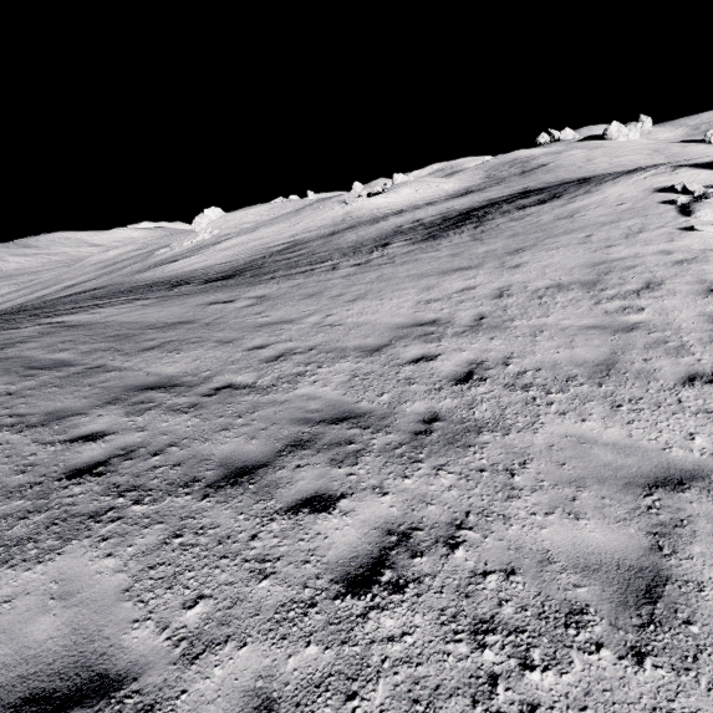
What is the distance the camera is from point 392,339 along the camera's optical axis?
8.87 meters

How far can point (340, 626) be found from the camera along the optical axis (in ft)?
10.3

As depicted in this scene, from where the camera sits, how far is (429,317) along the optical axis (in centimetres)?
974

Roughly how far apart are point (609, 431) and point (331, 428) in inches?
147

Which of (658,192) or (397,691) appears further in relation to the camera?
(658,192)

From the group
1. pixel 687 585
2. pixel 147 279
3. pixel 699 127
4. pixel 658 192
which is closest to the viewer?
pixel 687 585

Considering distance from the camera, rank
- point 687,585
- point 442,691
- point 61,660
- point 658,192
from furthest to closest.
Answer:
point 658,192 → point 687,585 → point 61,660 → point 442,691

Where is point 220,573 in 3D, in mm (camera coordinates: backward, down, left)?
(-3639, 1962, 1234)

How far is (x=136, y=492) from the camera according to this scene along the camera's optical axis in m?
4.79

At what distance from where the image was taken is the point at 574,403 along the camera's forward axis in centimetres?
588

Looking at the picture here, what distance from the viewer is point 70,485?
5.00 meters

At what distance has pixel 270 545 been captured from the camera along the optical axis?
3897 mm

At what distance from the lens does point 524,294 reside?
998cm

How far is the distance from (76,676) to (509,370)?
21.5ft

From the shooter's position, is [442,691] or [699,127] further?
[699,127]

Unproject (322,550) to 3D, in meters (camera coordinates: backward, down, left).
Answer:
(-3.82, 1.84, 0.32)

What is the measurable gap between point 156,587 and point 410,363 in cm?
532

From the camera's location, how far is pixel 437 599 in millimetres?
3326

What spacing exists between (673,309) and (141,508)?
9.77m

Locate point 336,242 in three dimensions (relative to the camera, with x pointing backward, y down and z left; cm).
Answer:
(-2916, -848, 148)

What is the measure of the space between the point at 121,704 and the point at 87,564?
1486 mm

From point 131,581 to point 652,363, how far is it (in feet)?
24.9

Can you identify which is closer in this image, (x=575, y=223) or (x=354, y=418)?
(x=354, y=418)
